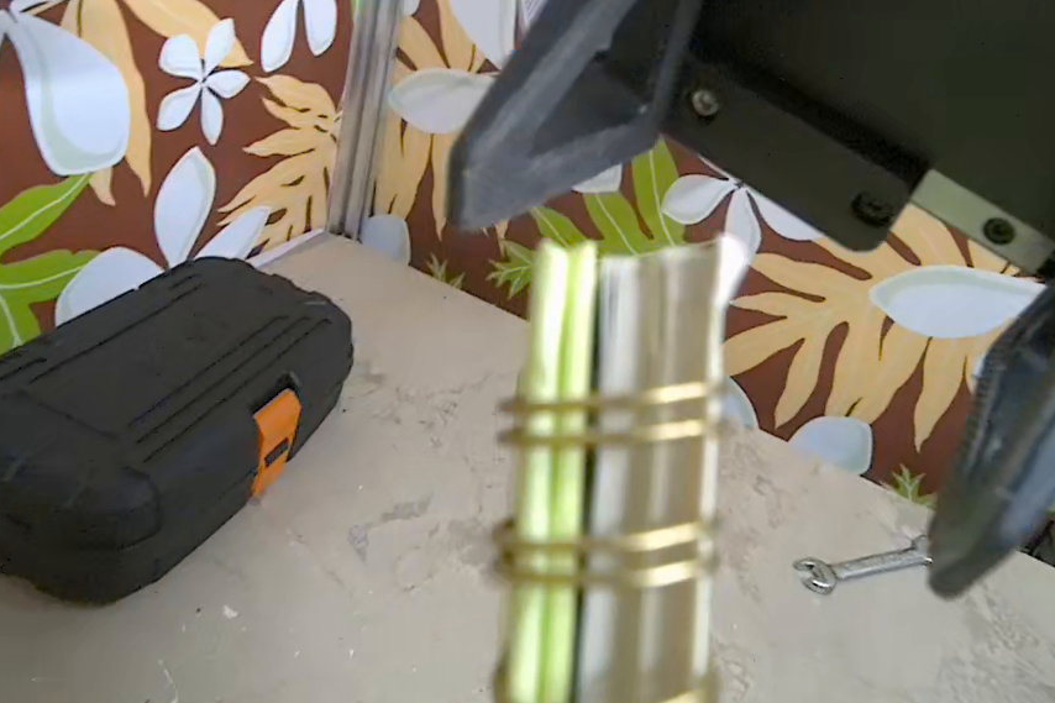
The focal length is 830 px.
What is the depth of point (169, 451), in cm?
40.3
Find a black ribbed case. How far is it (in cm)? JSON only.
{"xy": [121, 431], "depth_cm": 40.4}
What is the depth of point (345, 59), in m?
0.794
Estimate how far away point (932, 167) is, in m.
0.145
